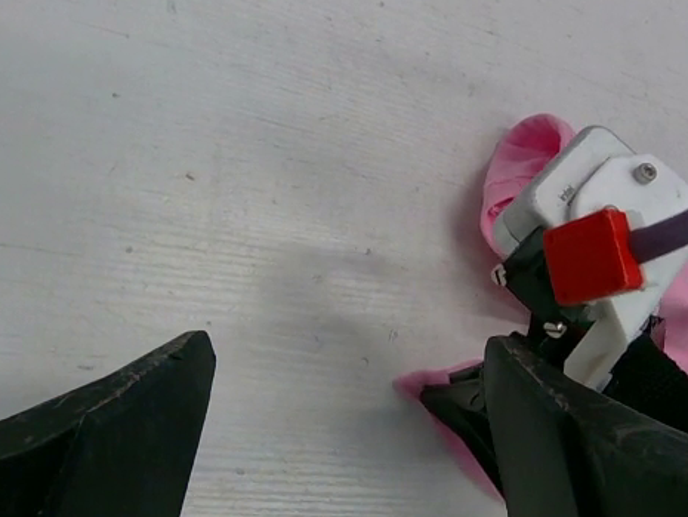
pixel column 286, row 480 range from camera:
27.0 cm
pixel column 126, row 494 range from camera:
10.1 cm
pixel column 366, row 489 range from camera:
28.4 cm
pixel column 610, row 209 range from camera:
13.8 cm
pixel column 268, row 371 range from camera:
27.4 cm
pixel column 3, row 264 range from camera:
23.9 cm
